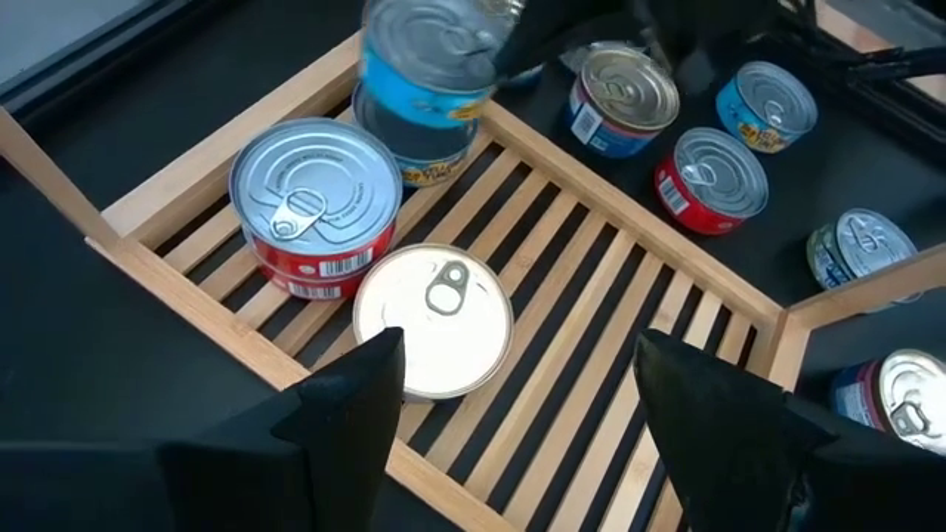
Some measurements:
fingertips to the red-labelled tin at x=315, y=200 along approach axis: 5.8 in
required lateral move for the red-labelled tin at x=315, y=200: left
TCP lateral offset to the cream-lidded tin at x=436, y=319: left 1.3 in
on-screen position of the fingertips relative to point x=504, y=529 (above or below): above
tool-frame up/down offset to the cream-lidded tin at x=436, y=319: down 2.3 in
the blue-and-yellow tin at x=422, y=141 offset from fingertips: left 1.8 in, up 1.2 in and forward 8.2 in
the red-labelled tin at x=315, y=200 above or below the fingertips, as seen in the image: above
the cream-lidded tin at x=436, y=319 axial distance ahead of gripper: 5.4 in
